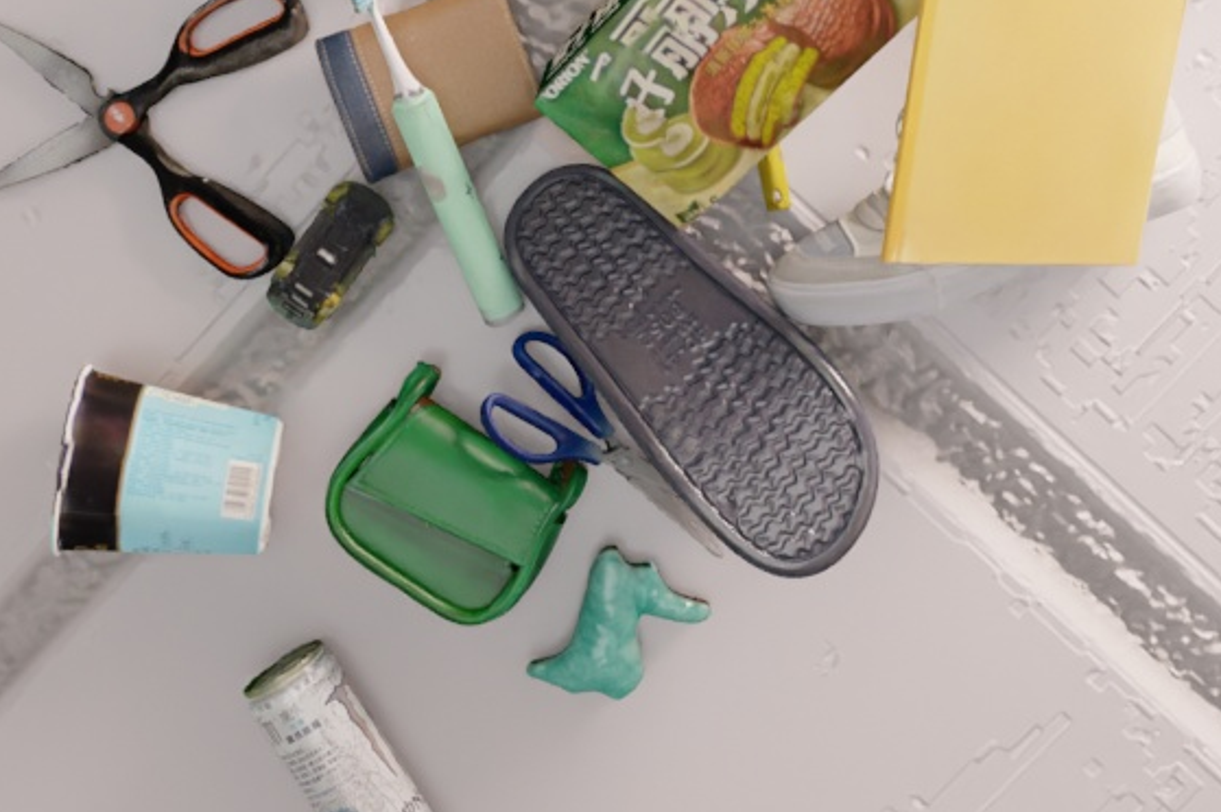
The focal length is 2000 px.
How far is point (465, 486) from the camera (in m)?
1.119
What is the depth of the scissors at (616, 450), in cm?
115.1
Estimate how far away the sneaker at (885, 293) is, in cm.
108.9
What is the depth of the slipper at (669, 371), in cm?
112.8
